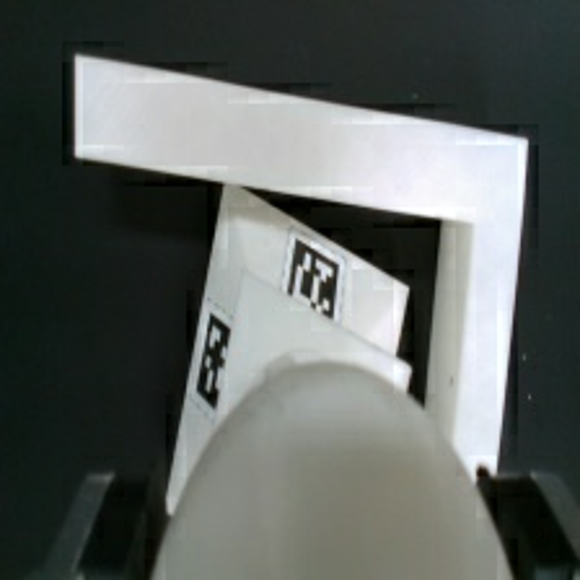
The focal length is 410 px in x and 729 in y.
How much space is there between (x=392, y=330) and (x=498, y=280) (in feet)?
0.143

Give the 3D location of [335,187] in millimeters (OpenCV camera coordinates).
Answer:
(16, -21, 158)

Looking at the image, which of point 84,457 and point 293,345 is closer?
point 293,345

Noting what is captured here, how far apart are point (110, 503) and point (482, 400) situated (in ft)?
0.480

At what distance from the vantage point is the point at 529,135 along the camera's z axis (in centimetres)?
19.2

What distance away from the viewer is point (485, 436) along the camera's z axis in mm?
172

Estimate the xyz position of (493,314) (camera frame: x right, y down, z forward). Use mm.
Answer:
(81, 7, 168)

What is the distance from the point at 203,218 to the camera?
0.186 metres

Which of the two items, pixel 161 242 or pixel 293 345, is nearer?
pixel 293 345

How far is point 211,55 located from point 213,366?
0.251ft

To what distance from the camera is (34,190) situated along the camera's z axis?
180mm

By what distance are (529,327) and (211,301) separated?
0.153 meters

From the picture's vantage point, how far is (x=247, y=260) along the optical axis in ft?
0.568

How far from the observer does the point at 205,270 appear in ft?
0.617

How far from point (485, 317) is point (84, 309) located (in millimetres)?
175

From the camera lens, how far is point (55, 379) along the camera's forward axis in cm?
18.9

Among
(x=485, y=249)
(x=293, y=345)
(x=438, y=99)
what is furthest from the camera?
(x=438, y=99)

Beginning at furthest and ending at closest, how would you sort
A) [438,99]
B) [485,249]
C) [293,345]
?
[438,99] → [485,249] → [293,345]

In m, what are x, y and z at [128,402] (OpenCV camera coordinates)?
(-0.078, 0.031, 0.192)

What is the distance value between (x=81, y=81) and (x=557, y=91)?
0.204 m

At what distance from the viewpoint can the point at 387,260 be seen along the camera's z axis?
19.2cm

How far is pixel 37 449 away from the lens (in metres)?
0.192

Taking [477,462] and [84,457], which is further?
[84,457]
